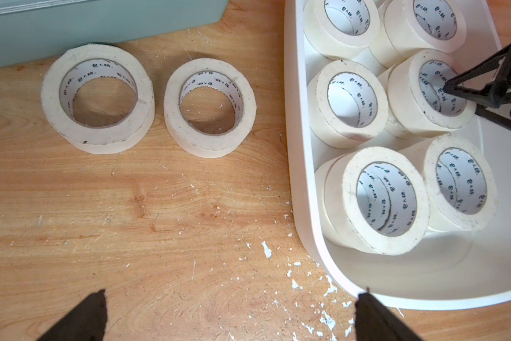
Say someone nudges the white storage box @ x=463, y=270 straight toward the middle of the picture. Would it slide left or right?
left
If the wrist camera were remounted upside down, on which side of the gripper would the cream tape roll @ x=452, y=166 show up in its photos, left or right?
left
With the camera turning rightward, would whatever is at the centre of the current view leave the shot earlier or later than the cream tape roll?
earlier
